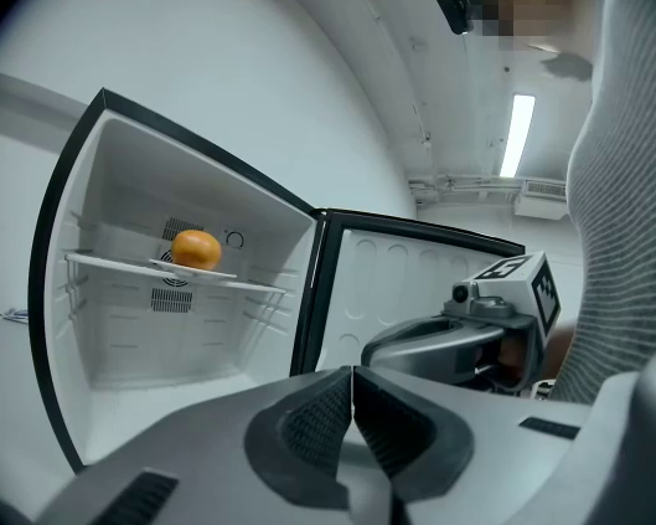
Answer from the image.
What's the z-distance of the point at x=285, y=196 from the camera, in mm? 326mm
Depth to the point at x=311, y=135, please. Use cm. 114.1cm
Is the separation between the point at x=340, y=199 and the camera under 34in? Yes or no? No
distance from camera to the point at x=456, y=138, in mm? 1875mm
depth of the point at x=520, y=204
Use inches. 79.8in
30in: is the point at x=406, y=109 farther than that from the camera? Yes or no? Yes
